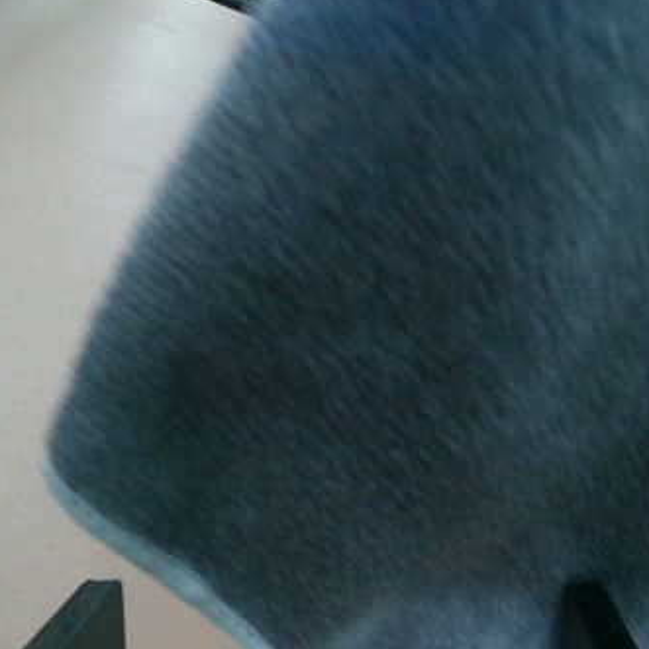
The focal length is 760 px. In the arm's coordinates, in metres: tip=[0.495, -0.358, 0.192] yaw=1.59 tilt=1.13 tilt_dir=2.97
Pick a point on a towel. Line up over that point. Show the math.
Towel: pixel (546, 226)
Going straight down, the gripper lands at: (346, 599)
Offset right in the image ≈ -0.002 m
Offset up in the image ≈ -0.001 m
Image right, in the arm's axes = (cos(yaw), sin(yaw)) = (cos(1.59), sin(1.59)) = (-0.019, 1.000)
Image up, in the arm's axes = (-sin(yaw), cos(yaw)) = (-1.000, -0.019)
Move = offset right × image right + offset up × image up = -0.002 × (-0.019, 1.000) + (-0.001) × (-1.000, -0.019) = (0.001, -0.002) m
New position = tip + move = (0.495, -0.358) + (0.001, -0.002) = (0.496, -0.360) m
Distance to move = √(0.001² + (-0.002)²) = 0.002 m
Lined up to begin with (within 0.02 m)? 0.002 < 0.02, so yes
